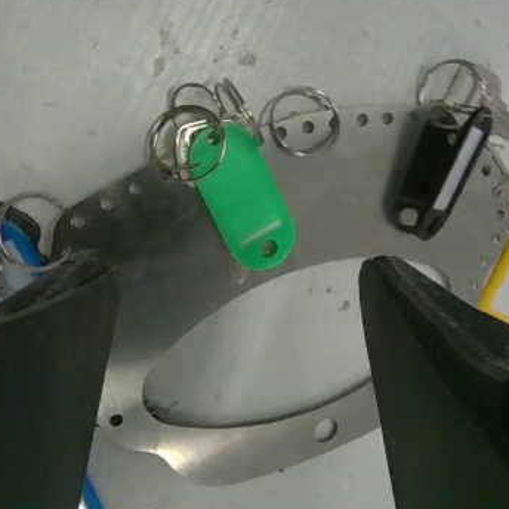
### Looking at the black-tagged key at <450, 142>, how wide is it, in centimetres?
2.0 centimetres.

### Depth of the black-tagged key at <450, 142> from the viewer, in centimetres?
21.7 centimetres.

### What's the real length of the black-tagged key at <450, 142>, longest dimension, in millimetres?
40 millimetres.

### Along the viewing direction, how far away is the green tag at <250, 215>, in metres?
0.195 metres.

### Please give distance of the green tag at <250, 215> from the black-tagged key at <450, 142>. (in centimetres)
7.5 centimetres.

